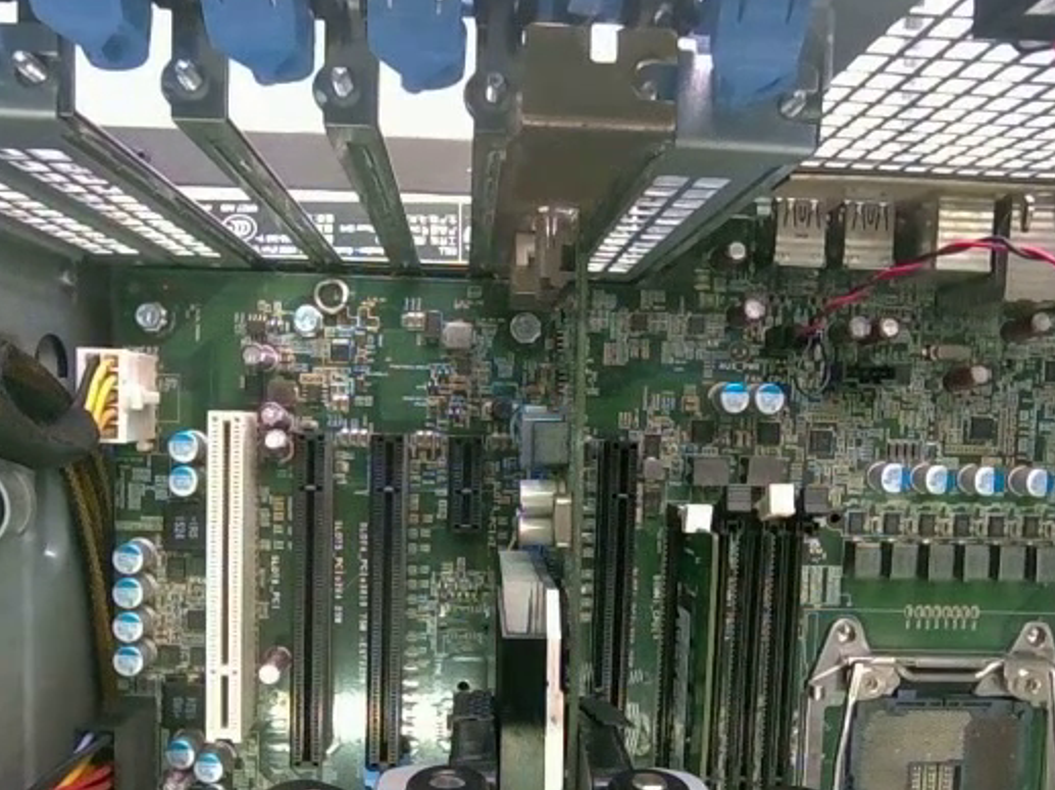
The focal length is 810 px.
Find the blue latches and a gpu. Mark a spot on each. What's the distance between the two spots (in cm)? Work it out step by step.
Blue latches: at (417, 21), depth ≈ 9.6 cm
Gpu: at (531, 644), depth ≈ 12.4 cm
Difference across the image ≈ 8.2 cm
Depth difference = 12.4 - 9.6 = 2.8 cm
Straight-line distance = √(difference across the image² + depth difference²) = √(8.2² + 2.8²) = 8.7 cm
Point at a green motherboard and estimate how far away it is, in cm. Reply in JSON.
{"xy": [376, 358], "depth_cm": 21.7}
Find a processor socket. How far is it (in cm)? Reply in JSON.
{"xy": [937, 746], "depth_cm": 22.7}
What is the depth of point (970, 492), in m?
0.22
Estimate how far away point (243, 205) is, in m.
0.15
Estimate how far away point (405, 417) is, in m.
0.22
